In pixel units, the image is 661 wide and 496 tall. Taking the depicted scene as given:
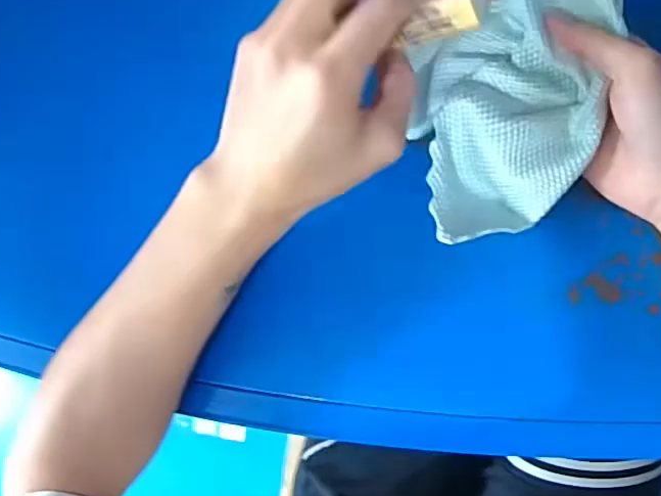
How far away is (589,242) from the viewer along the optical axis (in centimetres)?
32.1

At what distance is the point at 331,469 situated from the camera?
50.8 cm

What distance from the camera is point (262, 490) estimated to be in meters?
1.18

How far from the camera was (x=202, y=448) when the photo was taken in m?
1.33

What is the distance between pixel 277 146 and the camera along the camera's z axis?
26.4 cm

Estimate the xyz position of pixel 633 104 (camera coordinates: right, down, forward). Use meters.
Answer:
(0.144, -0.068, 0.270)

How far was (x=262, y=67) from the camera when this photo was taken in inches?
10.11

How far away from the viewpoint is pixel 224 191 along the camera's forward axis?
286 mm

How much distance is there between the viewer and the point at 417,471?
1.648 ft

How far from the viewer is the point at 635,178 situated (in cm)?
29.2
